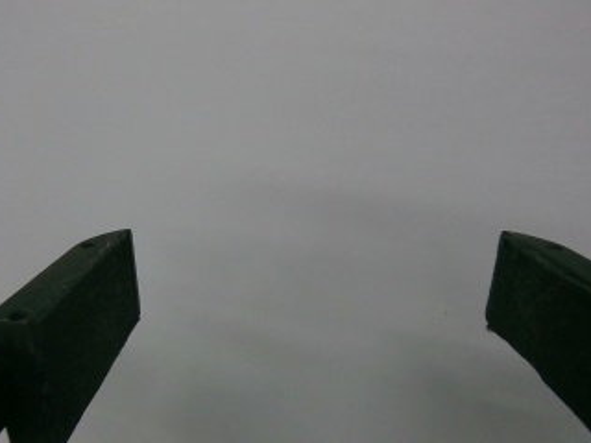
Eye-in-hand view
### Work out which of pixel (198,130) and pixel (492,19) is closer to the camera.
pixel (198,130)

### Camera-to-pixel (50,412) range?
59 mm

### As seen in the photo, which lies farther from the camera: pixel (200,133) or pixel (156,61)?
pixel (156,61)

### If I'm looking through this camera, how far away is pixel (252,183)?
164 mm

